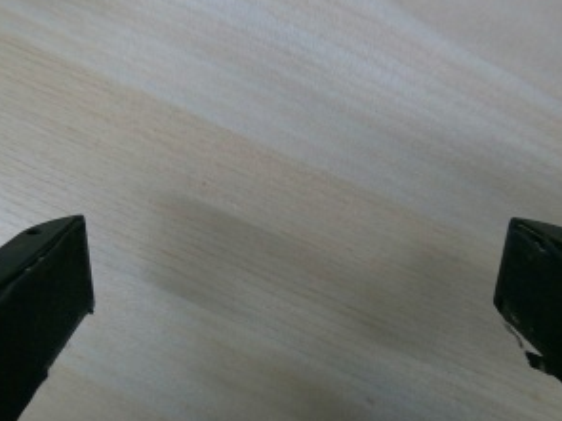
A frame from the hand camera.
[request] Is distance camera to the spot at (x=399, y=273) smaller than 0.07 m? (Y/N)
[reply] N
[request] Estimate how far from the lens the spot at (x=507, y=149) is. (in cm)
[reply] 11.9 cm
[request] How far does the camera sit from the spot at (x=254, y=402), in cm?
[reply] 11.8 cm
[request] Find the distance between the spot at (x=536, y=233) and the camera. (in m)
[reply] 0.081 m
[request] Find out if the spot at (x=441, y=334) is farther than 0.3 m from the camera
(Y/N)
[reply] N
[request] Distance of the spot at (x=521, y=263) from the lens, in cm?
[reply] 8.2 cm
